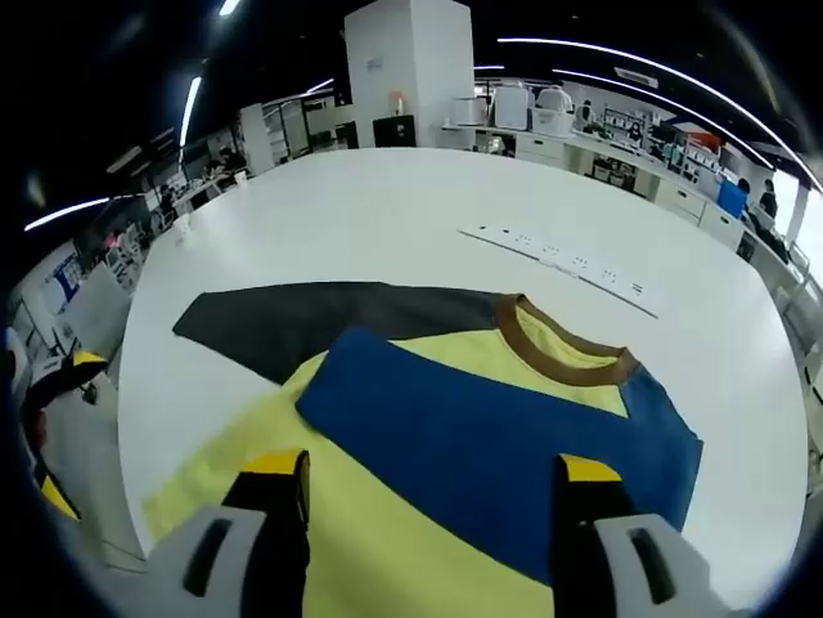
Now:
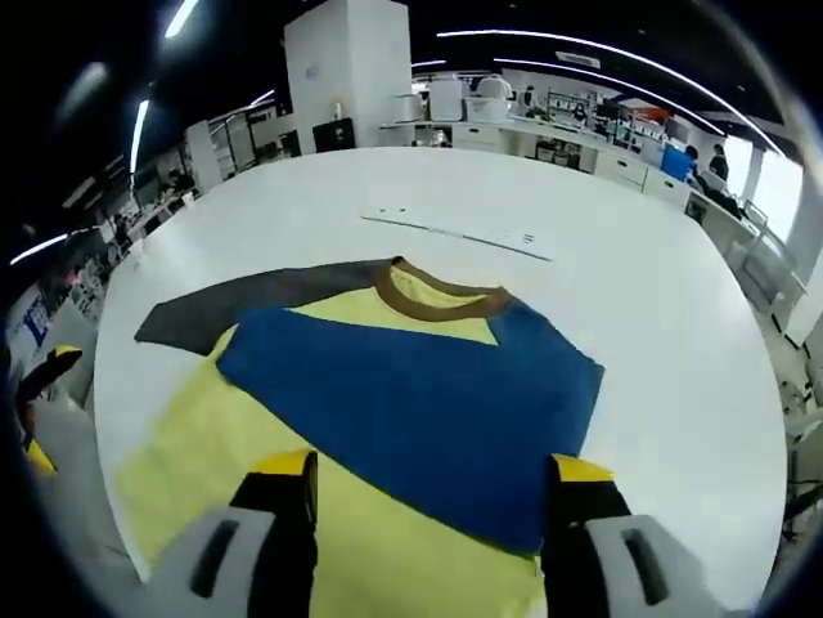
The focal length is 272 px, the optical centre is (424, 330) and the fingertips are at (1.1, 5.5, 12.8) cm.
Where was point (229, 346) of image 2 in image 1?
[315, 382]
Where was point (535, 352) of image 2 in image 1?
[657, 427]
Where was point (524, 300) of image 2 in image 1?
[642, 364]
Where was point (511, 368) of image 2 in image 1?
[639, 445]
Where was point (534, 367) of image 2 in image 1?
[657, 445]
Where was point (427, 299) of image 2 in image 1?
[560, 355]
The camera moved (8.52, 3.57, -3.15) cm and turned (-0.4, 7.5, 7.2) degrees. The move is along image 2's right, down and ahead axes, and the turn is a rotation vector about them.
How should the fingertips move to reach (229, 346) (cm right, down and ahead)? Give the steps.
Same point in image 1: (315, 382)
Lens distortion: significant, but it mostly cancels in the depth
Corrected for the turn = (315, 382) rotated by (0.4, -7.5, -7.2) degrees = (279, 400)
Disparity in y = 400 − 346 = 54 px
Pixels from centre = 400 − 330 = 70 px
Depth = (focal length × move down − pixels from centre × move ahead) ÷ disparity = (272 × 3.57 − 70 × (-3.15)) ÷ 54 = (971.04 − (-220.5)) ÷ 54 = 1191.54 ÷ 54 = 22.1 cm
Right of the camera ≈ -19.6 cm
Down from the camera ≈ 1.7 cm
From the fingertips = (right, down, depth) − fingertips = (-19.6, 1.7, 22.1) − (1.1, 5.5, 12.8) = (-20.7, -3.8, 9.3) cm
Between the fingers? no
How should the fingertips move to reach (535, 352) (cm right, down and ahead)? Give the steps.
Same point in image 1: (657, 427)
Lens distortion: too large to triangulate
Depth by eye ≈ 20.2 cm
Right of the camera ≈ 8.7 cm
Down from the camera ≈ 1.7 cm
From the fingertips = (right, down, depth) − fingertips = (8.7, 1.7, 20.2) − (1.1, 5.5, 12.8) = (7.6, -3.8, 7.4) cm
Between the fingers? no
